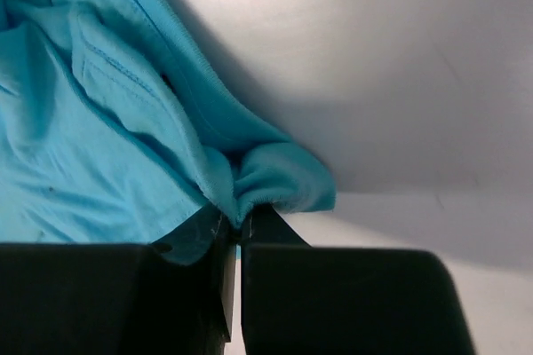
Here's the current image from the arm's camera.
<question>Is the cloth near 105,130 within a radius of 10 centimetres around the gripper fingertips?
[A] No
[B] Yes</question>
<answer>[B] Yes</answer>
